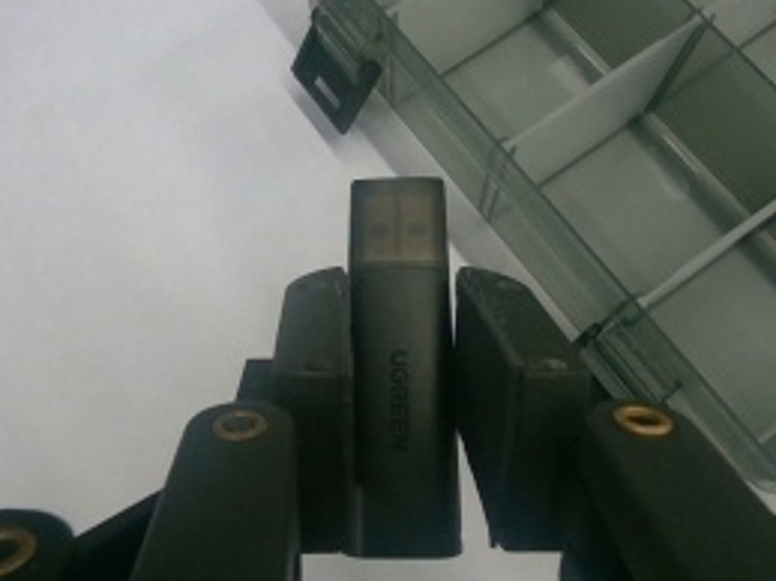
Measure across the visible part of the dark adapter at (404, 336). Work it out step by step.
Real span ≈ 5.5 cm
Edges: (404, 181), (404, 555)
Apparent span = 555 - 181 = 374 px
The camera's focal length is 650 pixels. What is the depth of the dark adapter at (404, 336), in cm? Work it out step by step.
Distance = focal length * real span / apparent span = 650 * 5.5 / 374 = 9.6 cm
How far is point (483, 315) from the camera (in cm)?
8.8
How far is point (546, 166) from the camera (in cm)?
18.5
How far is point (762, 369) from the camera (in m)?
0.180
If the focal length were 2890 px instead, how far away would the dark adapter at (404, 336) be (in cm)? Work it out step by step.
Distance = focal length * real span / apparent span = 2890 * 5.5 / 374 = 42.5 cm
